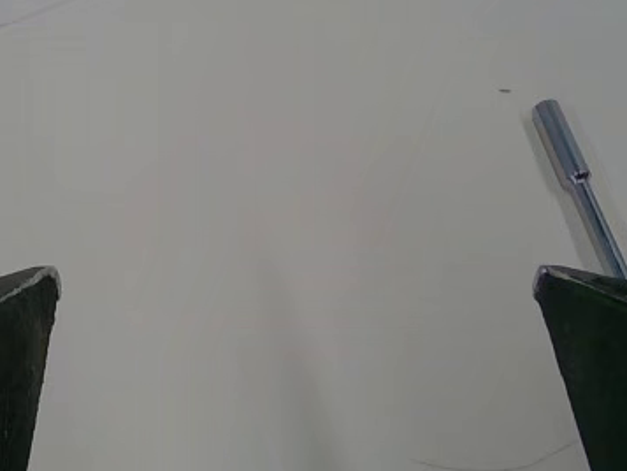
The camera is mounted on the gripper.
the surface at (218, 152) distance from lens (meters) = 0.28
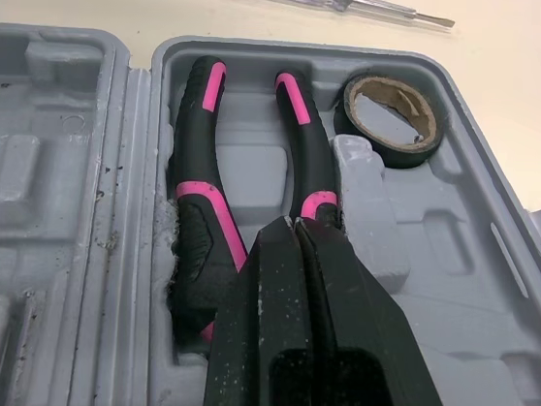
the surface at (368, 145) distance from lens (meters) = 0.13
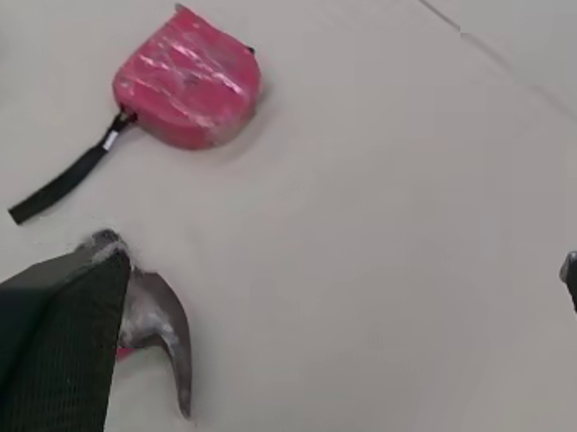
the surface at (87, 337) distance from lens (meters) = 0.08
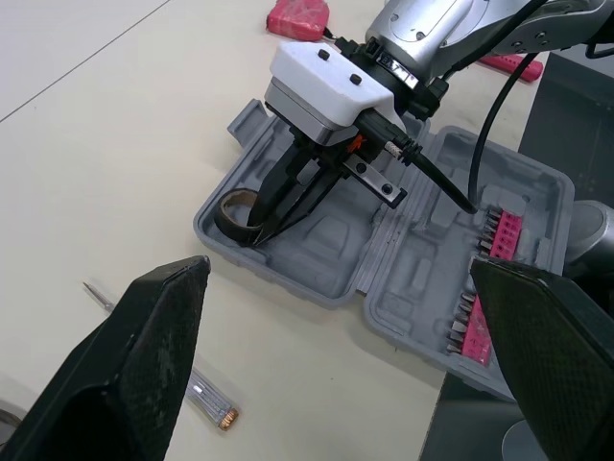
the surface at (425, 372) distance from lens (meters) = 0.24
